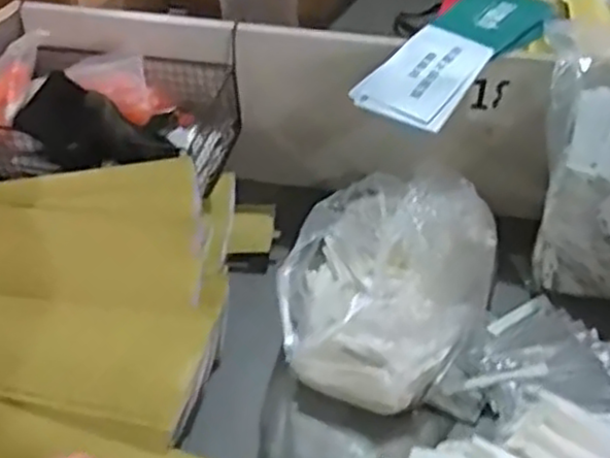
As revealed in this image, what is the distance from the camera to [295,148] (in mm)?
875

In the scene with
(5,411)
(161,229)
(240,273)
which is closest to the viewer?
(5,411)

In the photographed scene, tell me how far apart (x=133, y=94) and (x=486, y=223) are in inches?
15.88

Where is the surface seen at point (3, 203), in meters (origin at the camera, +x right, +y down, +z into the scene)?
(-0.305, -0.026, 0.734)

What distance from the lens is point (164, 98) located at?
33.89 inches

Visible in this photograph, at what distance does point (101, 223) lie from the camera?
711 mm

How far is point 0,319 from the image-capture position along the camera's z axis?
2.215 ft

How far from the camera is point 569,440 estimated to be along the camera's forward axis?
0.539m

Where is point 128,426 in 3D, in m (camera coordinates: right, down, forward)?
(-0.147, 0.164, 0.604)

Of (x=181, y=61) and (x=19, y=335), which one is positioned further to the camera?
(x=181, y=61)

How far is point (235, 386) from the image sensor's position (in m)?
0.672

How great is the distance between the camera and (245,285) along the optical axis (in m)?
0.766

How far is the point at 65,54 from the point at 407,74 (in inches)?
15.68

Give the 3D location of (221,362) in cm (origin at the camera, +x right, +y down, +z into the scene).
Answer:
(-7.9, 12.6, 68.6)

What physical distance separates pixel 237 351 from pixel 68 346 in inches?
6.13

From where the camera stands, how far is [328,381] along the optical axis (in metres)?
0.628

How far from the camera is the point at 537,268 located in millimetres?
755

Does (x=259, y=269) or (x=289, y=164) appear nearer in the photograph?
(x=259, y=269)

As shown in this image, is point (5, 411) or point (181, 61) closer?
point (5, 411)

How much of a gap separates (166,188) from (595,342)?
432mm

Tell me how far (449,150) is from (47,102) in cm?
44.4

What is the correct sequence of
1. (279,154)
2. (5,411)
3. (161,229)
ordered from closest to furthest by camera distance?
(5,411) < (161,229) < (279,154)

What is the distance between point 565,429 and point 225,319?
0.316 m
